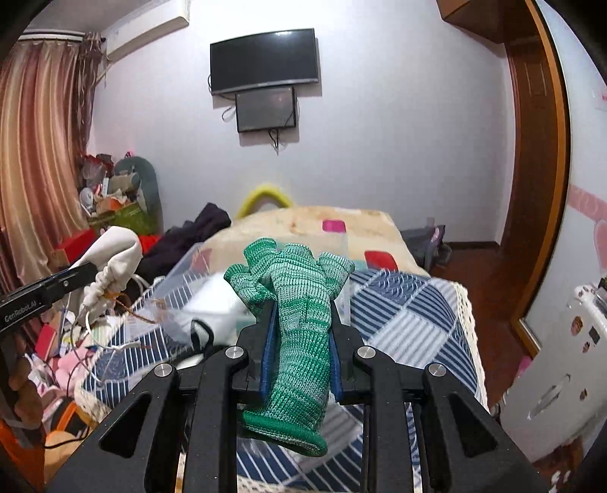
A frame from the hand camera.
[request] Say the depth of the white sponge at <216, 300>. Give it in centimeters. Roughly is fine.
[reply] Roughly 31 cm.
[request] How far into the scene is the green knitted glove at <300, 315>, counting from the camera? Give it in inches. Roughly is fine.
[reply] Roughly 4 in.
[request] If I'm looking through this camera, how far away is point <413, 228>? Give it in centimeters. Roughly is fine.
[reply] Roughly 171 cm.
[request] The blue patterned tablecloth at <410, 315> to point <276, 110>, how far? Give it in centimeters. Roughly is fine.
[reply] Roughly 147 cm.
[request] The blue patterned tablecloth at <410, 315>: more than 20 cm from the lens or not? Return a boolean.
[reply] True
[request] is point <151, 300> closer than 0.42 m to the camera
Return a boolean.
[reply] True
